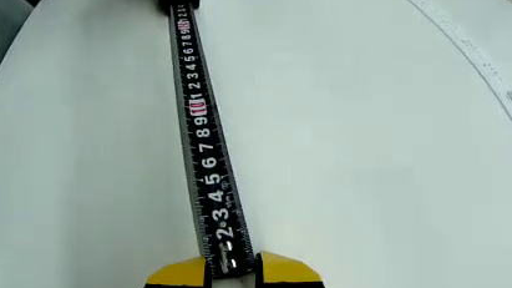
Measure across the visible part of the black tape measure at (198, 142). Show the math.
Real size: about 2.4 cm
Opposite edges: (183, 146), (223, 136)
Size in pixels = sqrt((223 - 183)^2 + (146 - 136)^2) = 41 px
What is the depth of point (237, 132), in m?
0.169
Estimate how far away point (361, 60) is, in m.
0.205
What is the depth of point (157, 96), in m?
0.189
